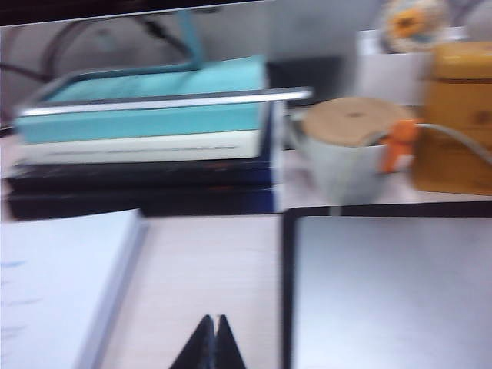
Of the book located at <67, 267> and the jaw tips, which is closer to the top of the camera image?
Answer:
the book located at <67, 267>
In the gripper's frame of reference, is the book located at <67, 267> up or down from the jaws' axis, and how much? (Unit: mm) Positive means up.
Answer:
-126
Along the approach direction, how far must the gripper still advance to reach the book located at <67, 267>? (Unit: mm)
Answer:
143
